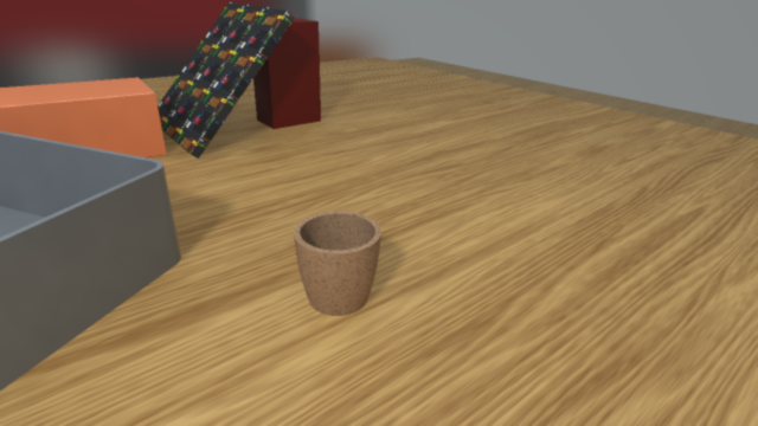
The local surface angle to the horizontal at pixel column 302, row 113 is 90°.
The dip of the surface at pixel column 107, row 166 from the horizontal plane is 90°.
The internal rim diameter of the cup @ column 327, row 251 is 40 mm.
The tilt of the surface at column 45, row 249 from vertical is 0°.
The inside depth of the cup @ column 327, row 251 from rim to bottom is 42 mm.
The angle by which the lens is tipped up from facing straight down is 63°.
